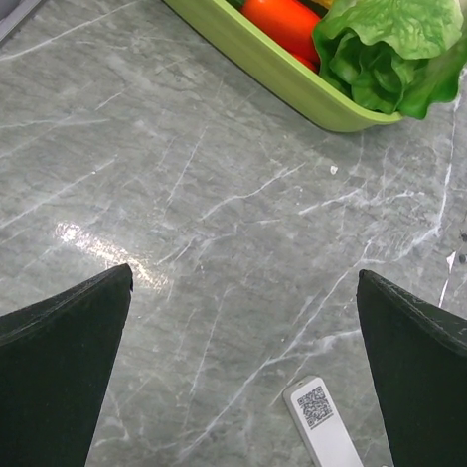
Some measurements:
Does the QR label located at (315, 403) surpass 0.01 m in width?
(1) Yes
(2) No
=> (1) Yes
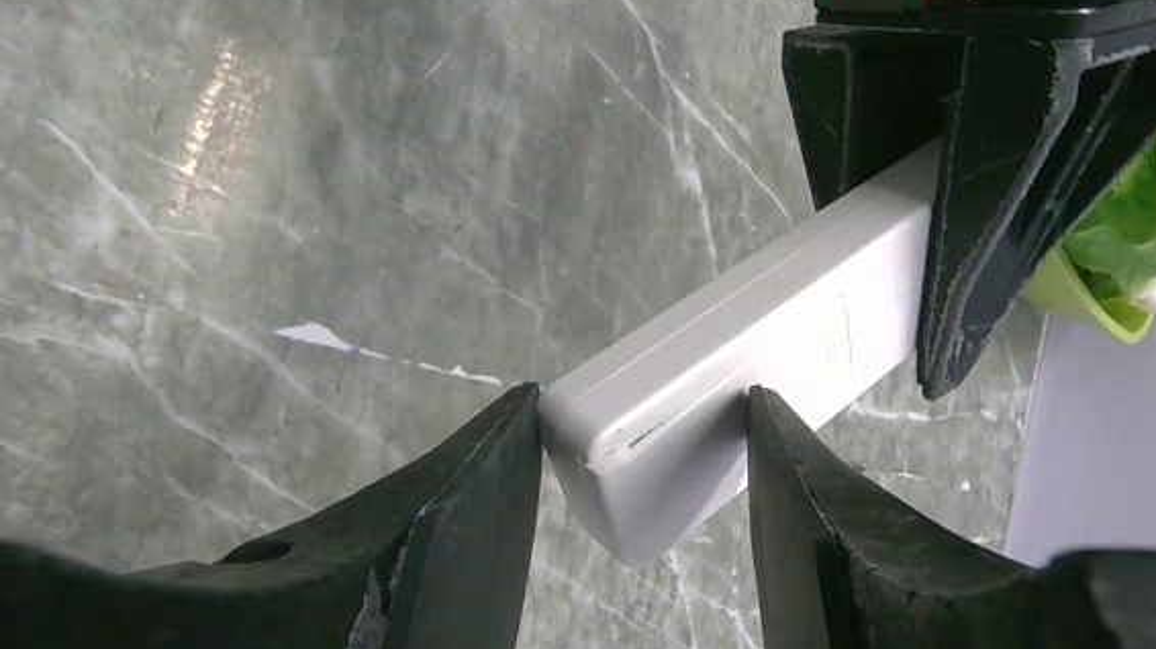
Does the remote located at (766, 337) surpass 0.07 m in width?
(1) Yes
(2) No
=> (2) No
